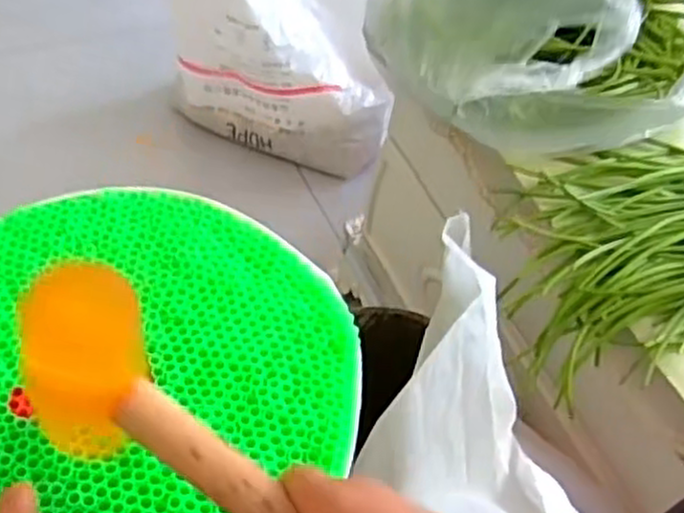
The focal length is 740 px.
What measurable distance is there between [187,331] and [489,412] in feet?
0.702

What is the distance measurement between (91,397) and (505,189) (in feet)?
1.524

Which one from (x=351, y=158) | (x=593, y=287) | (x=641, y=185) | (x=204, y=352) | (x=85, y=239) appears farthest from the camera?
(x=351, y=158)

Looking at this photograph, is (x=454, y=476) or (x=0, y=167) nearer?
(x=454, y=476)

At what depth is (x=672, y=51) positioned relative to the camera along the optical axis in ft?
2.596

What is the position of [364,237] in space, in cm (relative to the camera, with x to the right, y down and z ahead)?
(2.9, -2.2, 111.1)

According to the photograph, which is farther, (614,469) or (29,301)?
(614,469)

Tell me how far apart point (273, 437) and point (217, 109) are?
1045 mm

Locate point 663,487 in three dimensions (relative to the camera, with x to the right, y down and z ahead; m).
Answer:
(0.297, 0.218, 0.701)

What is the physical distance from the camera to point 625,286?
2.048ft

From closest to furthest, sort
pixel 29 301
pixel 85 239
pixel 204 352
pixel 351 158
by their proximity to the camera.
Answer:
1. pixel 29 301
2. pixel 204 352
3. pixel 85 239
4. pixel 351 158

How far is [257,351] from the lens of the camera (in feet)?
1.657

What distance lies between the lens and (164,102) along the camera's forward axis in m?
1.514

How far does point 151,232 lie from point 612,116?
0.402 m

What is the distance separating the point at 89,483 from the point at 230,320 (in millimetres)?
153

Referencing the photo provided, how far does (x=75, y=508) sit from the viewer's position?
412 mm

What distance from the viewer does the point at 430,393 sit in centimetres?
58.9

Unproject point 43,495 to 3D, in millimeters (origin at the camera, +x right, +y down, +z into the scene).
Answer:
(-180, 143, 415)

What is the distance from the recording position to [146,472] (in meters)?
0.431

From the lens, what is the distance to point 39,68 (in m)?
2.509

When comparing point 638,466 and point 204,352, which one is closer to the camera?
point 204,352

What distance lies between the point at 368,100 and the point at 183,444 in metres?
1.130

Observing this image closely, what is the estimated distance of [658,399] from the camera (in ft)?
1.921
